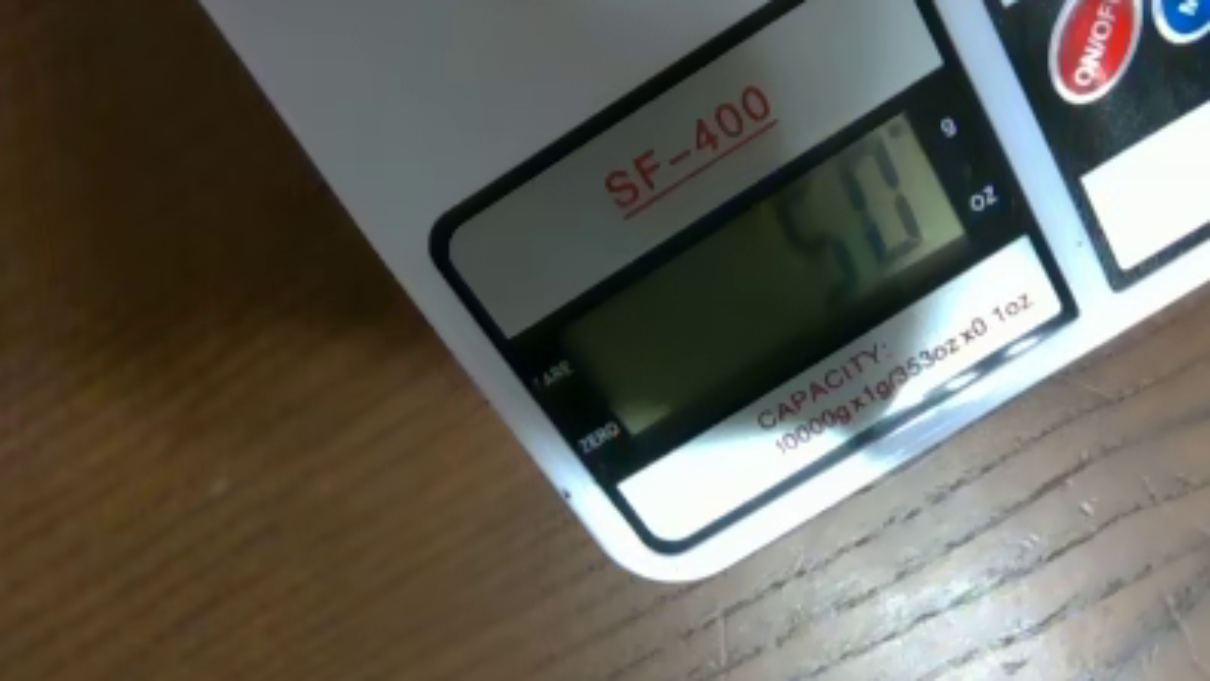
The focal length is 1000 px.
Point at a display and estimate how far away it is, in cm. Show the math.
Position in the image: (731, 309)
Endpoints: (603, 392), (935, 174)
Apparent span = sqrt((935 - 603)^2 + (392 - 174)^2) = 397 px
Physical span ≈ 5.2 cm
Distance = focal length * physical span / apparent span = 1000 * 5.2 / 397 = 13.1 cm
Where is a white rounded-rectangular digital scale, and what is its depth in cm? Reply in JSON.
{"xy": [783, 151], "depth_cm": 12.4}
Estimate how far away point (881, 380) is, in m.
0.14
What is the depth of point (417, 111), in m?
0.12
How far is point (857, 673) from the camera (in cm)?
16.8
